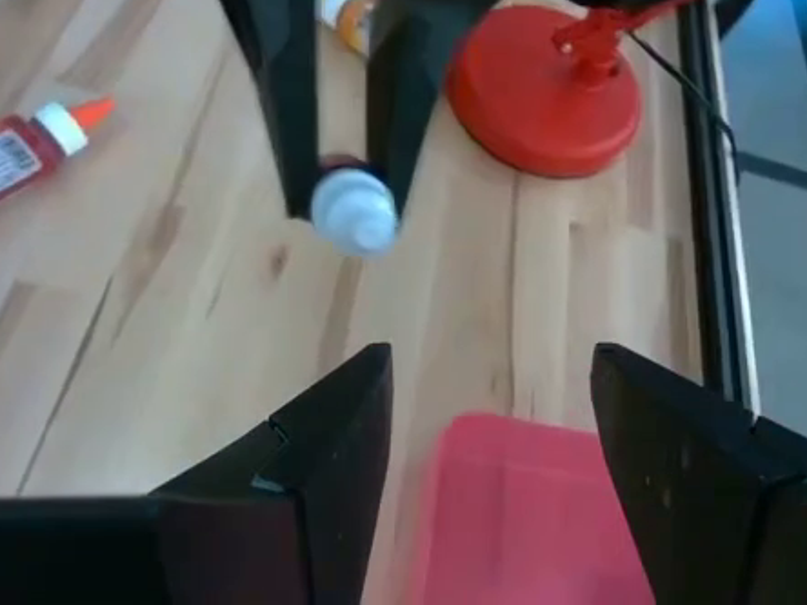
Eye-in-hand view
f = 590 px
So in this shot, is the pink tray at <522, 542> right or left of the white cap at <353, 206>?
right
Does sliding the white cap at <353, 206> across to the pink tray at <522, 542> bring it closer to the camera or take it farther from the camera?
farther
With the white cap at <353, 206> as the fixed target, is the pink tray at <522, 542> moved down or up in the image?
up
